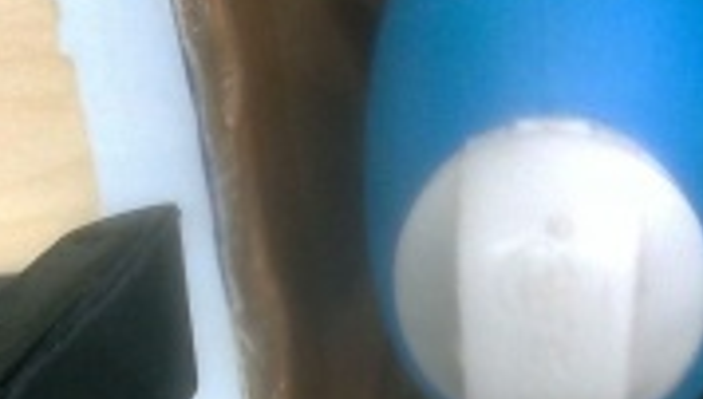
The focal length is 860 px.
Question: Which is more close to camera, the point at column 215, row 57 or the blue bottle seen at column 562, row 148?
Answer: The blue bottle seen at column 562, row 148.

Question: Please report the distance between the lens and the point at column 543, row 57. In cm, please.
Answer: ~7.5 cm.

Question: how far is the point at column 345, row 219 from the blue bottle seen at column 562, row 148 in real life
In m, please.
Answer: ~0.099 m.

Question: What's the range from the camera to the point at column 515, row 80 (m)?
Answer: ~0.074 m.

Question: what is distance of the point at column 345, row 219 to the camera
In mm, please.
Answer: ~165 mm.

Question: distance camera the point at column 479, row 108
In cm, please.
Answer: ~7.4 cm.

